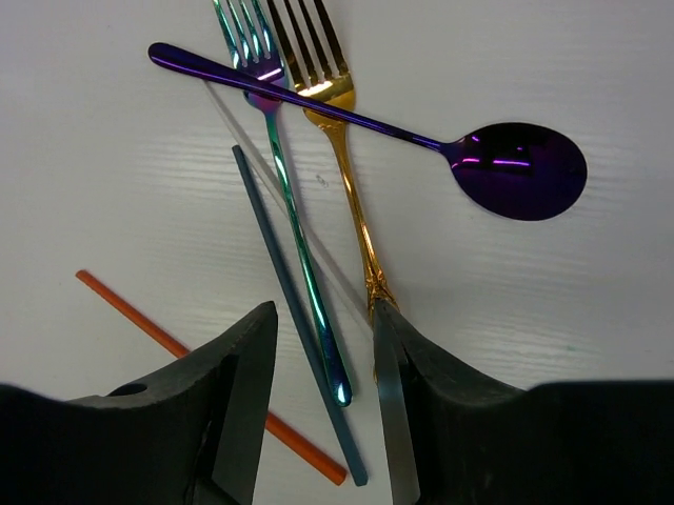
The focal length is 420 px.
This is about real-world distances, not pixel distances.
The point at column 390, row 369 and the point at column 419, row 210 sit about eleven centimetres from each other.
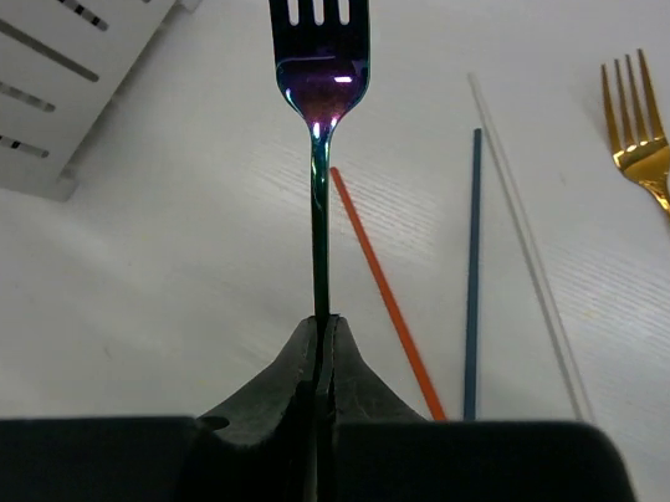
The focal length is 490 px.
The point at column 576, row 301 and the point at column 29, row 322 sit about thirty-eight centimetres from each other.
